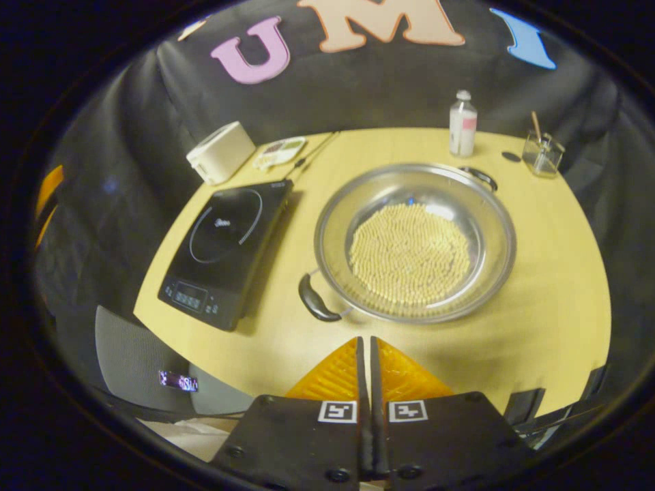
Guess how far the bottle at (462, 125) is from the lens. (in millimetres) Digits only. 341
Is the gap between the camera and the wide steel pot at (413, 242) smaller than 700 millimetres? yes
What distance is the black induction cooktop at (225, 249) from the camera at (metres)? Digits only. 0.378
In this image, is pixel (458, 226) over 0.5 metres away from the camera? no
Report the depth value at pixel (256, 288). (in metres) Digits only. 0.369
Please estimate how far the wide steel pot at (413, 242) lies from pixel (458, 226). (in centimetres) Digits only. 8.2
